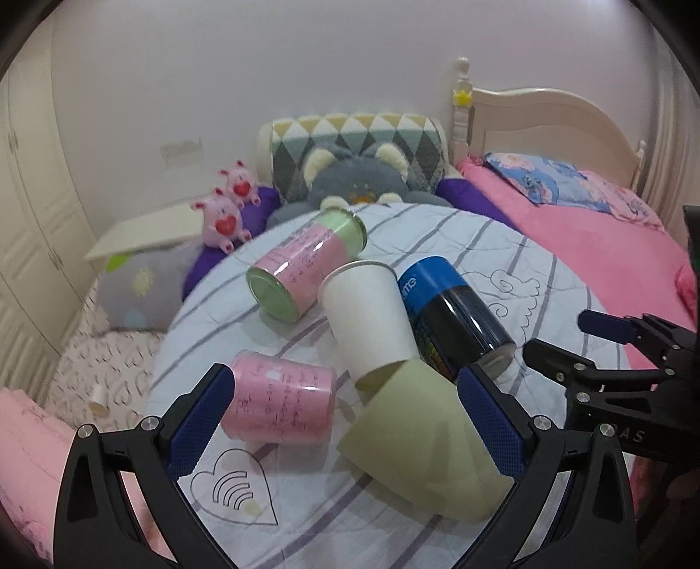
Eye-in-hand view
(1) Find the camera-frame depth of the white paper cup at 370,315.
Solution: 7.6 inches.
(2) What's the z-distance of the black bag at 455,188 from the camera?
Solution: I can't find the black bag in this picture.
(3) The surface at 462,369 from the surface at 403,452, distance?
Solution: 2.0 inches.
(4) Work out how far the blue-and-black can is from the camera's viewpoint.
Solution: 7.5 inches.
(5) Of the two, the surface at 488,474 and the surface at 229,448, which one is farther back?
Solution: The surface at 229,448.
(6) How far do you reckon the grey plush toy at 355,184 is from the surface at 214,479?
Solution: 33.5 inches.
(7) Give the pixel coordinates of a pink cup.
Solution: 280,401
